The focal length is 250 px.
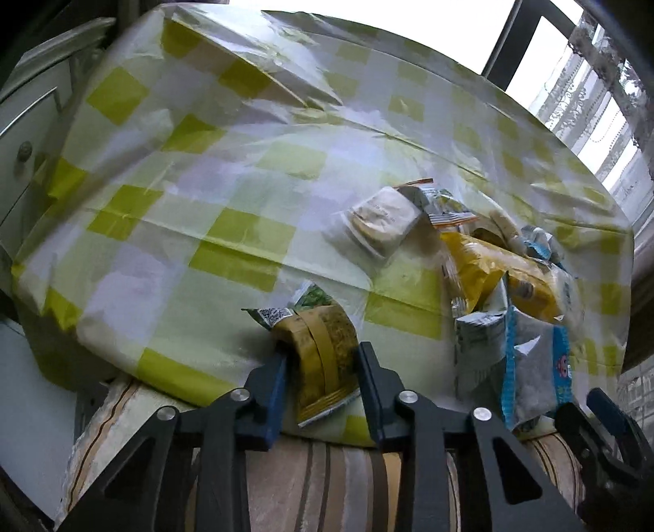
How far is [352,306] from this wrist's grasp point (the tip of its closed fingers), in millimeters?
33

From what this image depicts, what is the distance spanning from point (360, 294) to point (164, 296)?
0.118m

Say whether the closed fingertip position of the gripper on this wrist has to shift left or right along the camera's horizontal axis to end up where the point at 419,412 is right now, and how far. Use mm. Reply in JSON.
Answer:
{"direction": "right", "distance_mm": 30}

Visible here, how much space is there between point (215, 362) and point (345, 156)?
22.2cm

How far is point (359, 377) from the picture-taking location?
0.101m

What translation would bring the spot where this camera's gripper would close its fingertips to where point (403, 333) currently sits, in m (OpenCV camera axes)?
(0.049, -0.004, 0.017)

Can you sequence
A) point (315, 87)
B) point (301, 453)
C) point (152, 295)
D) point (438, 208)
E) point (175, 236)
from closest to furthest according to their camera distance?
point (301, 453) < point (152, 295) < point (175, 236) < point (438, 208) < point (315, 87)

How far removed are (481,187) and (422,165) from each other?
9.9 centimetres

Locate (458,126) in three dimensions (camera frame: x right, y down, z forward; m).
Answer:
(0.226, -0.259, 0.318)

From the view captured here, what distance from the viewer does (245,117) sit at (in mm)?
233

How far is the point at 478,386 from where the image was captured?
127 millimetres

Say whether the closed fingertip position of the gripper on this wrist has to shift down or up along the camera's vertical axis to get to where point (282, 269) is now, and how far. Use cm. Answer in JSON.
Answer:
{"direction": "up", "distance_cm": 4.3}

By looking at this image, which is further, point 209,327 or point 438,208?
point 438,208

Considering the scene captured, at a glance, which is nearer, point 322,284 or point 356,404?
point 356,404

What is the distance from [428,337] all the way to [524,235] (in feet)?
0.675

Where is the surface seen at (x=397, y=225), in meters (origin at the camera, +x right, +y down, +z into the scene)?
(0.053, -0.041, 0.174)

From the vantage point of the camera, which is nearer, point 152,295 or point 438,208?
point 152,295

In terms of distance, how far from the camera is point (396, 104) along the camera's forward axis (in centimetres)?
30.9

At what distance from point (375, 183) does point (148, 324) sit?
21.3 centimetres

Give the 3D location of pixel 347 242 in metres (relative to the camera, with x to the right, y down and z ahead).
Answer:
(0.017, -0.028, 0.174)

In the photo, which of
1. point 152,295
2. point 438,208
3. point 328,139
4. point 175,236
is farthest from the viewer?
point 328,139

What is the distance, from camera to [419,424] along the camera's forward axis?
0.061 meters

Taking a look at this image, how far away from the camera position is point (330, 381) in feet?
0.349

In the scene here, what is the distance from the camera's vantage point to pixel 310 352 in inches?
4.07

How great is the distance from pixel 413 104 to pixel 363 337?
1.244ft

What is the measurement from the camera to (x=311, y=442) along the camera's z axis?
0.108 m

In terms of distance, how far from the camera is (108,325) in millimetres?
106
